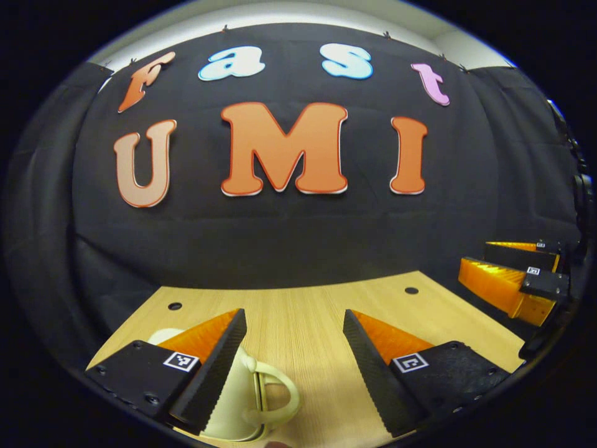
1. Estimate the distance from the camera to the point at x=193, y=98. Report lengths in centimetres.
44.3
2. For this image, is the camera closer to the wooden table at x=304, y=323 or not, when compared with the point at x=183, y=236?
Yes
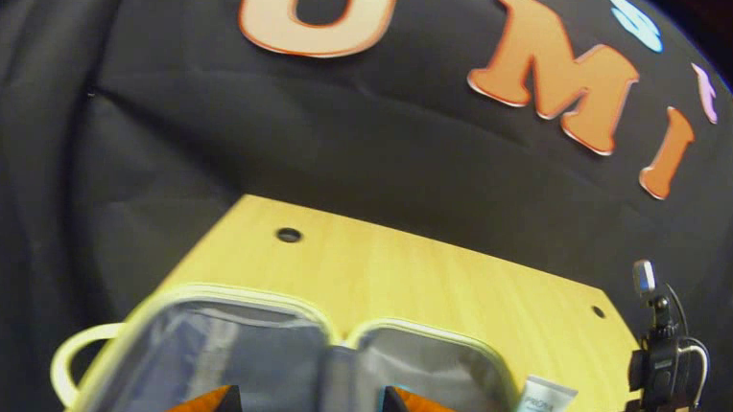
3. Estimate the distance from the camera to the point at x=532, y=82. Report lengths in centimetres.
50.7
